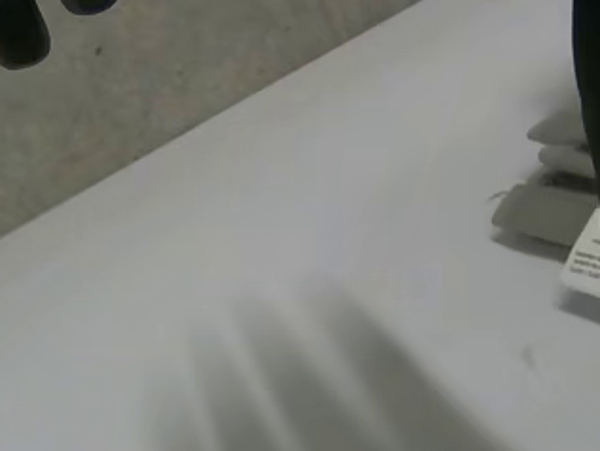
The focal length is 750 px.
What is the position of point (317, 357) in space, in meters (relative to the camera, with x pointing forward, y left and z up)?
(0.273, -0.006, -0.049)

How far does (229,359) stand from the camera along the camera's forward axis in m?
0.302

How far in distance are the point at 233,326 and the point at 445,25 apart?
368 millimetres

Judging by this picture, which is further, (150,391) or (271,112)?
(271,112)

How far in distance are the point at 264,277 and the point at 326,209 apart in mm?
56

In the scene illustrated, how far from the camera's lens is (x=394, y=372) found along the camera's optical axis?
0.244 m

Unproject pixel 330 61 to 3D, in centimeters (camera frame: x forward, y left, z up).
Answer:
(67.3, -2.8, 14.7)

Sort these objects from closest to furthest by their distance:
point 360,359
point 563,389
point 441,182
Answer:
point 563,389 → point 360,359 → point 441,182

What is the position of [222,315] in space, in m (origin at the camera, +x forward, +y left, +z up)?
(0.338, 0.035, -0.041)

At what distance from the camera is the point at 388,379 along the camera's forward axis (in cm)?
24.3

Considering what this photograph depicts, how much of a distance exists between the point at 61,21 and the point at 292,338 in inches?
17.93

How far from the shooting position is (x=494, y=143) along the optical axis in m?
0.360

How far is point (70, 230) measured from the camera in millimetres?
583

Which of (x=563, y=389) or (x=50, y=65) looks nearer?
(x=563, y=389)

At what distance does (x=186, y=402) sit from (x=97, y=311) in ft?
0.471

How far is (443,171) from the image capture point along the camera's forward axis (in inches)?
14.12

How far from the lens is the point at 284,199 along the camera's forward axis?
0.426m

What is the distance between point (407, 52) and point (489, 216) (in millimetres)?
305

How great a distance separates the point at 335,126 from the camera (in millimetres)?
498

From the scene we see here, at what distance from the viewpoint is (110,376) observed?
0.339 m

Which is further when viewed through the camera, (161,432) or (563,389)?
(161,432)

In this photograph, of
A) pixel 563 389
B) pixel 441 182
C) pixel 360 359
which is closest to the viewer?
pixel 563 389

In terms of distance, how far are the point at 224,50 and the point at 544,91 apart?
37.2 cm
